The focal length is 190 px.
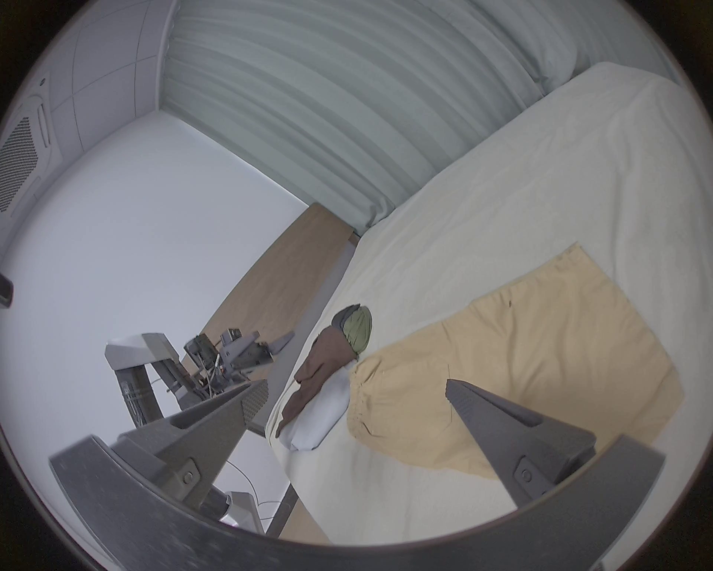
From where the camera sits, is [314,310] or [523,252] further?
[314,310]

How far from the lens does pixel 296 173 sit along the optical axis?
4.098 ft

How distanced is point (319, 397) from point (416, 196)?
109.4cm

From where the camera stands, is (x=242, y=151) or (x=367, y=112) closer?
(x=367, y=112)

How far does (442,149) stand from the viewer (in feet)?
2.82

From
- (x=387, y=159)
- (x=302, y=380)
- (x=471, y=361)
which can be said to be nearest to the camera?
(x=471, y=361)

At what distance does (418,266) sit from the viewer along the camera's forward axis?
55.8 centimetres

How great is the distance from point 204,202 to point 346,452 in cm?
151.0

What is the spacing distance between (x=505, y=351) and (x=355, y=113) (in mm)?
1248

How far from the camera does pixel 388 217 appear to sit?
1.24 meters

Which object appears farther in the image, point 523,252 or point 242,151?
point 242,151

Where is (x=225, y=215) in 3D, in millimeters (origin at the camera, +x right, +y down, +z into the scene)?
(-863, -470, 1080)

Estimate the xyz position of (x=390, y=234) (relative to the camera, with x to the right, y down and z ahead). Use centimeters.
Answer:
(17.7, -26.9, 97.6)

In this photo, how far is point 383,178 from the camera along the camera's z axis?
1.14 m

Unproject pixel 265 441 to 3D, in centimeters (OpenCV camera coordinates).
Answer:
(-42.9, 73.3, 71.2)

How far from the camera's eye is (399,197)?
1201 mm

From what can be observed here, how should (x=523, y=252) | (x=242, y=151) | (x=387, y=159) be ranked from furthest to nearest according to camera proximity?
(x=242, y=151) → (x=387, y=159) → (x=523, y=252)

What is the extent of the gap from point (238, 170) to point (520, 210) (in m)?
1.73

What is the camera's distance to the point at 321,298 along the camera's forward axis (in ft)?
3.89

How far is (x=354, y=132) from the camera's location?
950mm

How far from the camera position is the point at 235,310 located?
90.5cm

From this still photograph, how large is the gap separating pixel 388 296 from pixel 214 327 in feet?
2.82

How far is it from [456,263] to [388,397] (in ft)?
1.06
